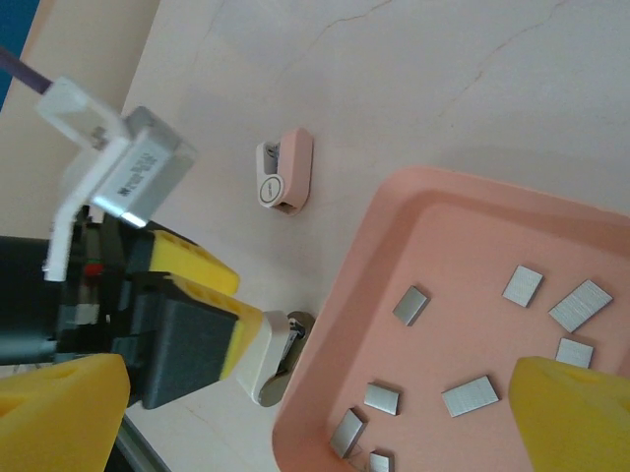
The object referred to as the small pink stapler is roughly 5.9 centimeters long.
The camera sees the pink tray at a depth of 22.2 centimeters.
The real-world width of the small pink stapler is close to 4.2 centimeters.
